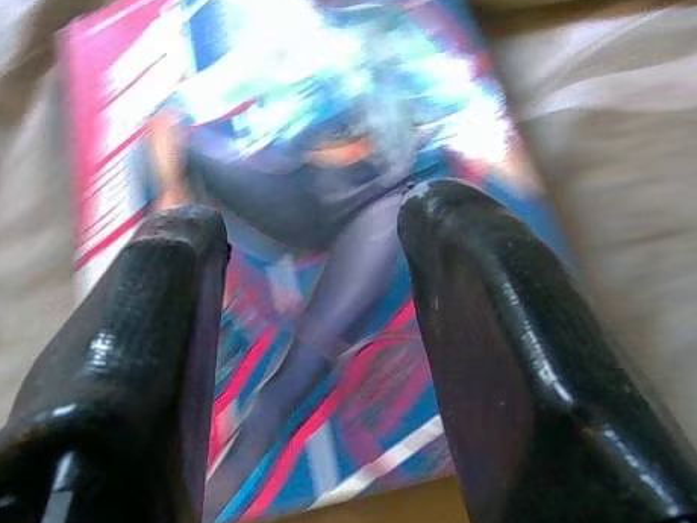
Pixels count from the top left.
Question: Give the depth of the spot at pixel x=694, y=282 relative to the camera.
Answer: The camera is 147 mm from the spot at pixel x=694, y=282.

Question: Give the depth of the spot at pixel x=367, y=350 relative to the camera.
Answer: The camera is 148 mm from the spot at pixel x=367, y=350.

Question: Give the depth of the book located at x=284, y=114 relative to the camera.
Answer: The camera is 179 mm from the book located at x=284, y=114.

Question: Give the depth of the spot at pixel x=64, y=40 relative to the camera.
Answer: The camera is 234 mm from the spot at pixel x=64, y=40.

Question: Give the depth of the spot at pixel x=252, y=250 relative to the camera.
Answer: The camera is 167 mm from the spot at pixel x=252, y=250.

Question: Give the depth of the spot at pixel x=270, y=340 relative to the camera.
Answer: The camera is 156 mm from the spot at pixel x=270, y=340.

